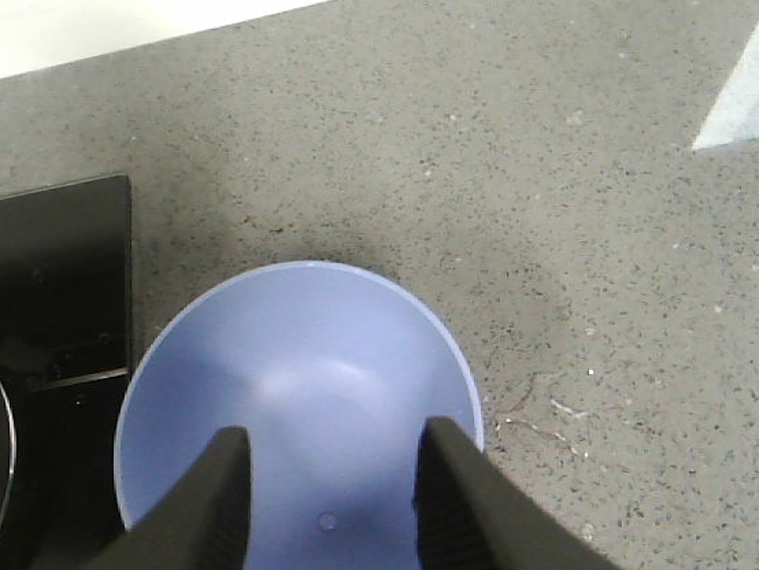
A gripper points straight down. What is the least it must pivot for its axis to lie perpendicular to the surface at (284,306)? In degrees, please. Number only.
68

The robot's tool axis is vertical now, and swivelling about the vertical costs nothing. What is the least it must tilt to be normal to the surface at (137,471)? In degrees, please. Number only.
69

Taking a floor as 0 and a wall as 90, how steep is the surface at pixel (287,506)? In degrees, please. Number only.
26

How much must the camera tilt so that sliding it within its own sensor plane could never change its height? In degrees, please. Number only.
25

